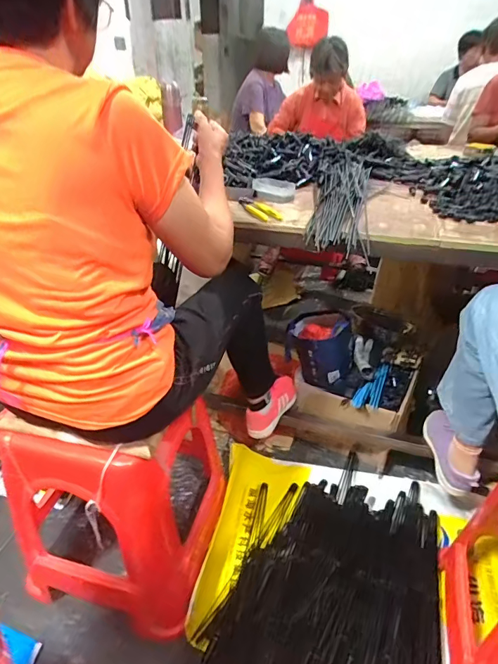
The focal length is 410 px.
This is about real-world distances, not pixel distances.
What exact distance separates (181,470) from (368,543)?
1.841 ft

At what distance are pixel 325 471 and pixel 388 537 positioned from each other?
24.5cm

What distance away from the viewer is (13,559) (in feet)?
3.306

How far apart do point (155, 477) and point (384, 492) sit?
2.415 feet

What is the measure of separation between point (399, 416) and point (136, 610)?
2.529 feet

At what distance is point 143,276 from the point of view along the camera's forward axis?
598mm

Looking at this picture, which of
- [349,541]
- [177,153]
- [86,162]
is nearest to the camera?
[86,162]

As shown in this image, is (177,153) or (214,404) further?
(214,404)

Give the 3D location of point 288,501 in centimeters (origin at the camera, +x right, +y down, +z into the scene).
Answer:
(11.1, 47.3, 114.8)

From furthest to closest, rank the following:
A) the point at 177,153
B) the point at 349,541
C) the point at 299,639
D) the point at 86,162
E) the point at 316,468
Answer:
the point at 316,468
the point at 349,541
the point at 299,639
the point at 177,153
the point at 86,162

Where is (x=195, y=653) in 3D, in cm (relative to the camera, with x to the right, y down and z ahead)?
(-11.3, 67.7, 86.7)

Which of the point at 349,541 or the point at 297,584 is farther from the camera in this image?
the point at 349,541

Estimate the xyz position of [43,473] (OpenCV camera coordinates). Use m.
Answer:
(-0.371, 0.254, 0.743)

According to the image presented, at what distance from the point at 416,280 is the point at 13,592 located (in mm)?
1498

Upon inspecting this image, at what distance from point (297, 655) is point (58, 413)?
0.657 metres

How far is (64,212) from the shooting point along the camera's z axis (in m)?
0.490

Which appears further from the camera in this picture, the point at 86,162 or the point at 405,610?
the point at 405,610

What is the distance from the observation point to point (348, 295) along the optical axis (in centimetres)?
214.4

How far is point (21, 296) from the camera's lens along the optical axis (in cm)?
52.6

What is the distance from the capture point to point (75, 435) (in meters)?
0.712

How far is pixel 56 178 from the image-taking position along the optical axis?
46.9 cm

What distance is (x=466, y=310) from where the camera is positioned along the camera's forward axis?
2.814 feet

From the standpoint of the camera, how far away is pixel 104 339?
575 mm
